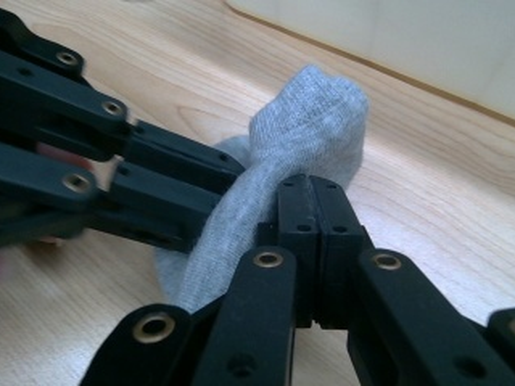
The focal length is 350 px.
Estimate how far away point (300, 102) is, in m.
0.092
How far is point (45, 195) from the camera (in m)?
0.085
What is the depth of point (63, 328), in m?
0.126
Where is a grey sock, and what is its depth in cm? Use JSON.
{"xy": [308, 126], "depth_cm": 9.1}
